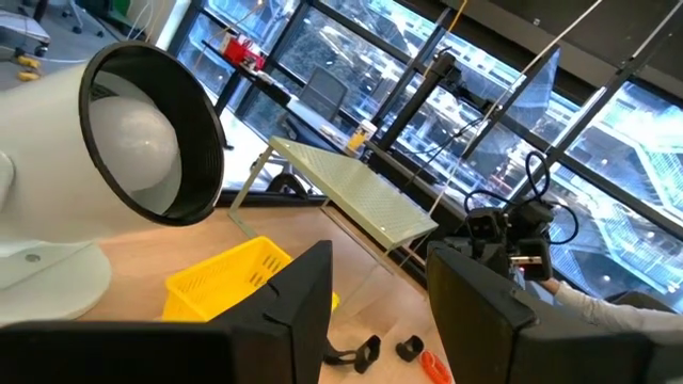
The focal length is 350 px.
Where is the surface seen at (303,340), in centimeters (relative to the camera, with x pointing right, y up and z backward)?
(-0.8, -2.8, -6.8)

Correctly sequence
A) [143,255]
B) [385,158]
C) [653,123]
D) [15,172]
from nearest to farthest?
[15,172]
[143,255]
[385,158]
[653,123]

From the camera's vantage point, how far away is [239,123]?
11.095 ft

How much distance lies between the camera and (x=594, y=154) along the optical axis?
7.599 feet

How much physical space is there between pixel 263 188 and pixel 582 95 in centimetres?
232.5

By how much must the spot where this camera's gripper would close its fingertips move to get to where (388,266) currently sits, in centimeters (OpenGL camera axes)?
(9.5, -14.6, -70.4)

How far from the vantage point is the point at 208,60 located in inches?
133.58

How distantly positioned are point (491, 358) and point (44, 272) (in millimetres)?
326

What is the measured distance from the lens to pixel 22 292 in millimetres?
243

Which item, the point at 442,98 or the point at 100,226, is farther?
the point at 442,98

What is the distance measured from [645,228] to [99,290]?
2.931 m

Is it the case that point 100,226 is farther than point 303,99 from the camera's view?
No

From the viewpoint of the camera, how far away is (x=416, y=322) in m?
0.651

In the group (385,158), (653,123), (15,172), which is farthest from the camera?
(653,123)

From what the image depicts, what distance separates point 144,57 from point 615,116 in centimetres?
282.8

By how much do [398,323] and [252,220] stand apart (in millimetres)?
311

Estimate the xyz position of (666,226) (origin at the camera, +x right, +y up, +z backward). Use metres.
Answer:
(2.070, -0.198, -2.200)

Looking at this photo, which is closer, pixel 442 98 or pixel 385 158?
pixel 385 158

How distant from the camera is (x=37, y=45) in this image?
6.940ft

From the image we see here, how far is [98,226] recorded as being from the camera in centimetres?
20.8

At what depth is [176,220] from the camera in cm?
22.3

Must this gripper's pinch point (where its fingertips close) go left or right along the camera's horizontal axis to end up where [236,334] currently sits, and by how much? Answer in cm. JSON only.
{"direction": "left", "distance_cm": 2.2}

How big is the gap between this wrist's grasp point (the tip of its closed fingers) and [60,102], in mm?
186

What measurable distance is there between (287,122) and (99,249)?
9.715 feet

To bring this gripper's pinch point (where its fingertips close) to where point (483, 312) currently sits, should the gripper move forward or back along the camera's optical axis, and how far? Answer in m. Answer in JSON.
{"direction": "back", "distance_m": 0.040}

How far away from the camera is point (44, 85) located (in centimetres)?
18.7

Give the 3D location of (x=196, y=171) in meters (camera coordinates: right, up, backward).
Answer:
(-0.112, 0.019, -0.262)
